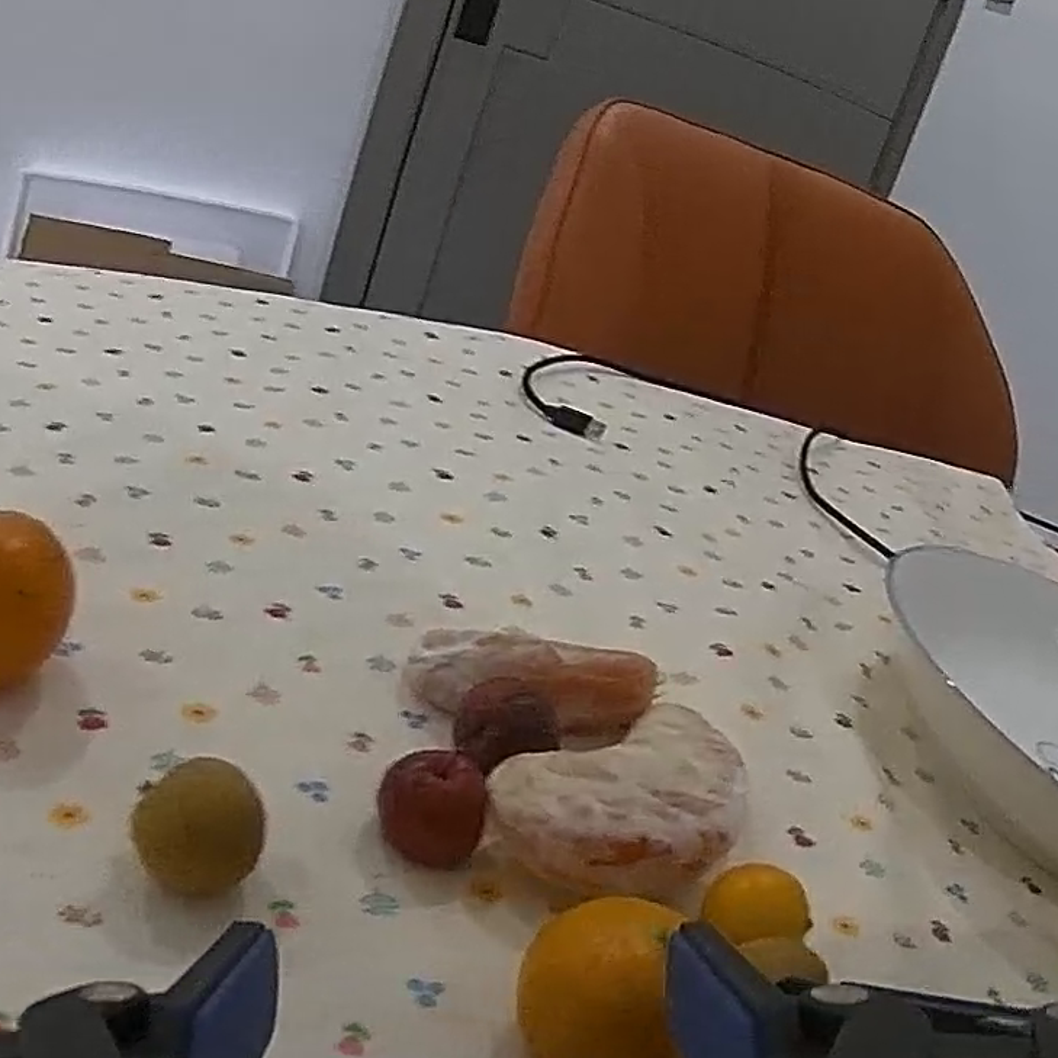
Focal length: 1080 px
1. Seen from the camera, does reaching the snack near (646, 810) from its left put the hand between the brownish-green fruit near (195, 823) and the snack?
Yes
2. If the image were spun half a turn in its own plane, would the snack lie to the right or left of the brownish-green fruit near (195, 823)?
Left
